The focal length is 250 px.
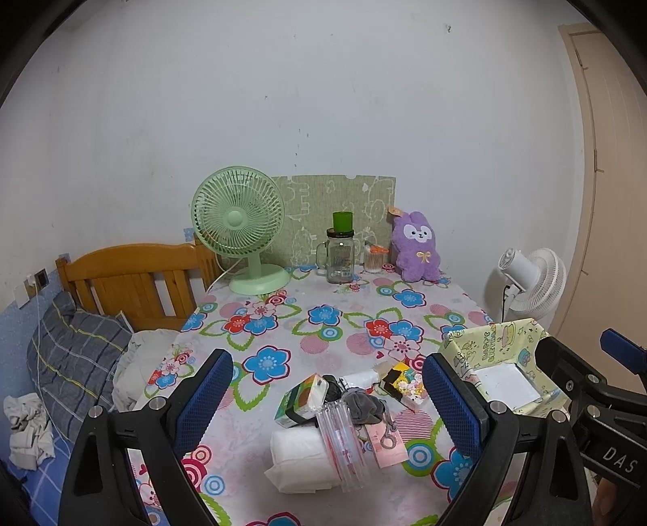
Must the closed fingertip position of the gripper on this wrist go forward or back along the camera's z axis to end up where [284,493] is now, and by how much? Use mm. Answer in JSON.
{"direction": "forward", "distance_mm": 63}

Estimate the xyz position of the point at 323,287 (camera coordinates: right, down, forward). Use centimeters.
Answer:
(-0.7, 1.3, 65.5)

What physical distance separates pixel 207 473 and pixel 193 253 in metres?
0.66

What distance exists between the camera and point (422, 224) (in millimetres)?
696

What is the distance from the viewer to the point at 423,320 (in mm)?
504

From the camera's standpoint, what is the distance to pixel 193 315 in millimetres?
531

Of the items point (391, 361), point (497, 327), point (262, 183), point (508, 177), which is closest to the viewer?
point (497, 327)

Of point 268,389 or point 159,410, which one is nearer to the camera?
point 159,410

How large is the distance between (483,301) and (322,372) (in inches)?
33.40

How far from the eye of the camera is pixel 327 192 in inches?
27.71

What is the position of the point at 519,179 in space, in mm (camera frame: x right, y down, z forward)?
(751, -400, 687)

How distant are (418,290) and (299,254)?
38.0cm

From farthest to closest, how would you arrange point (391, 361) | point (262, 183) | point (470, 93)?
point (470, 93) → point (262, 183) → point (391, 361)

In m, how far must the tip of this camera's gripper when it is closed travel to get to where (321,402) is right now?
0.17

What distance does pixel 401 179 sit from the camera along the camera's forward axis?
69.4 centimetres

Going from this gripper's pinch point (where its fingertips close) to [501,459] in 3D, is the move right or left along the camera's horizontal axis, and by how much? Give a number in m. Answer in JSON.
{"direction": "right", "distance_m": 0.048}

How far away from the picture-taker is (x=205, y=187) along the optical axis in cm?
46.2

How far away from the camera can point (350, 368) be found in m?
0.39

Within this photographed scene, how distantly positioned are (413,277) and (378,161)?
0.36 m

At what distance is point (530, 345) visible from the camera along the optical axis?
0.30 metres

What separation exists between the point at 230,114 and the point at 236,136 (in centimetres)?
7.9

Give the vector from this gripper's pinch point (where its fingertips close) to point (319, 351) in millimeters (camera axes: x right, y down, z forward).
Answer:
(-12, 86, 299)

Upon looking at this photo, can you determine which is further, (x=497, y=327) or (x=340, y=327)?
(x=340, y=327)

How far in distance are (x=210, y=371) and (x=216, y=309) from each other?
519mm

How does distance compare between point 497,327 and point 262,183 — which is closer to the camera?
point 497,327

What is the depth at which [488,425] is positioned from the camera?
5.9 cm

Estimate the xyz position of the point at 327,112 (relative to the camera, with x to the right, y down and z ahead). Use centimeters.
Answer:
(0.4, -49.2, 59.7)
